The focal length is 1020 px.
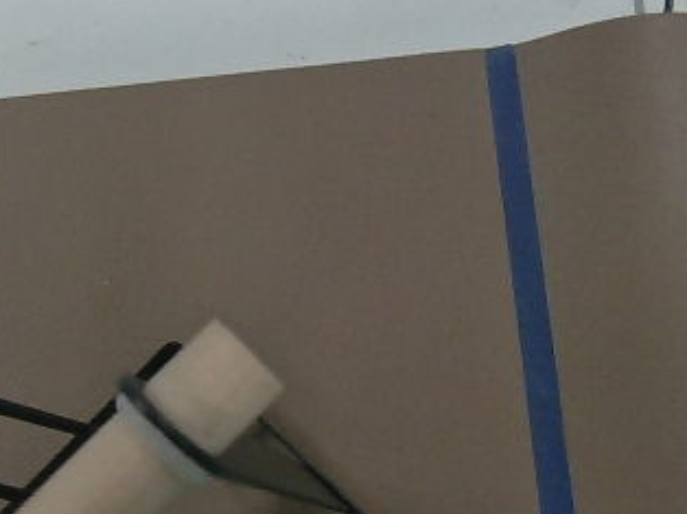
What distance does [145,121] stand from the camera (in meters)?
0.354

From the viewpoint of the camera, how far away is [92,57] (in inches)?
19.28

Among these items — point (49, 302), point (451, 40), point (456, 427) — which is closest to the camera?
point (456, 427)

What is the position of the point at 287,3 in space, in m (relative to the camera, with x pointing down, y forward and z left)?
(-0.121, 0.489, 0.026)

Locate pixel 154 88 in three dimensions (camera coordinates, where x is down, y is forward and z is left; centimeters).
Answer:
(-5.9, 35.8, 6.6)

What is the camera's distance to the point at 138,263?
1.113ft

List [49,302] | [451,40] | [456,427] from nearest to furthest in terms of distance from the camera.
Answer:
[456,427], [49,302], [451,40]

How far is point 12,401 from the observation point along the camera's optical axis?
1.083 feet

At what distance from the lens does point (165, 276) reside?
1.107 ft

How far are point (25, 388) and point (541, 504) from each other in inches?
6.63

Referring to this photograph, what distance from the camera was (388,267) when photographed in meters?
0.331

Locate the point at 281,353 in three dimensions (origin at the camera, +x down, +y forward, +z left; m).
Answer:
(0.031, 0.327, 0.020)

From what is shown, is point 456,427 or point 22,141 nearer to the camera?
point 456,427

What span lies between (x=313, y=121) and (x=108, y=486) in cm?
22.6

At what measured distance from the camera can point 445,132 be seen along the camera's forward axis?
343 millimetres

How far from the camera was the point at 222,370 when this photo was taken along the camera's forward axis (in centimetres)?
13.9

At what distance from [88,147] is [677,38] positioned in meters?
0.202

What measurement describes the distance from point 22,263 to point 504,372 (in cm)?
16.4

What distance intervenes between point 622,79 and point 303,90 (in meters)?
0.107

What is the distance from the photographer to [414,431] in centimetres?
31.6

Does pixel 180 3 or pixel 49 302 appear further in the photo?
pixel 180 3

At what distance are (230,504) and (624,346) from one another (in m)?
0.132

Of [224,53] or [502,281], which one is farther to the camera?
[224,53]
